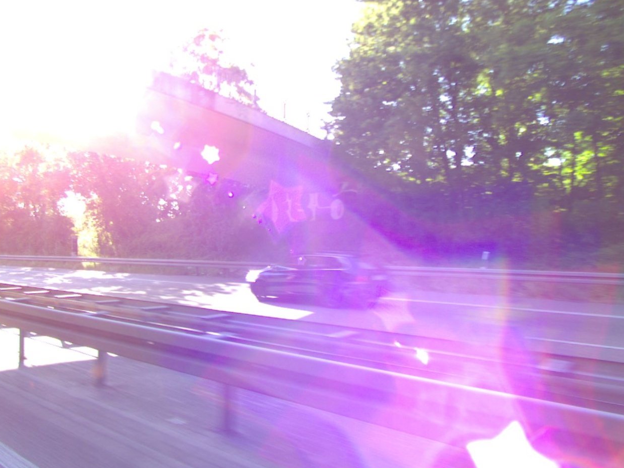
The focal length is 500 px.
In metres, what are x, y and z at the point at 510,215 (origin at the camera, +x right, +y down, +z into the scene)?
(8.19, -0.73, 21.44)

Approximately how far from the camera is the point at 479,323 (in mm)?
10747

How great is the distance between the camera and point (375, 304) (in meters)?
12.4

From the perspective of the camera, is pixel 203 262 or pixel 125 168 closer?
pixel 203 262

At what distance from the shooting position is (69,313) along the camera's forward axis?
40.5 ft

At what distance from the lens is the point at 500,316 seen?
11559mm

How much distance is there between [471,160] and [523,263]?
4481mm

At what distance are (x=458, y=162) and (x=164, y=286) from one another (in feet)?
41.6

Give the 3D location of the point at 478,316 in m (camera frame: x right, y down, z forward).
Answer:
(3.75, 1.82, 11.72)

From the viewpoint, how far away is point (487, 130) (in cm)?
1926

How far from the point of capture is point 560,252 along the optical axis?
62.7ft

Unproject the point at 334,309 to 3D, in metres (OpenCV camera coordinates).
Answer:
(0.57, 1.88, 13.06)

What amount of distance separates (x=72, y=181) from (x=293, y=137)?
68.3 ft

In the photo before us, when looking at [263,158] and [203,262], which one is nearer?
[263,158]

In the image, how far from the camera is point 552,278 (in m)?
15.1

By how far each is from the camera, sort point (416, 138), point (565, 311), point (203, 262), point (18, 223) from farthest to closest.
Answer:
point (18, 223)
point (203, 262)
point (416, 138)
point (565, 311)

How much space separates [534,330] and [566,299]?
5.38 metres

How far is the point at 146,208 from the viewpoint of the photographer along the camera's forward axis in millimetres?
35493

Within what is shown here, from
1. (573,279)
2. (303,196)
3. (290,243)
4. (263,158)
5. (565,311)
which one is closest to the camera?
(565,311)

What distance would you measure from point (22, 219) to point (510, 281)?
44.1 m

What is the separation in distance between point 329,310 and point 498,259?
9915 mm

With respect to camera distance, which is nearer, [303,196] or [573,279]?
[573,279]

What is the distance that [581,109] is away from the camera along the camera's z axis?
18.1m
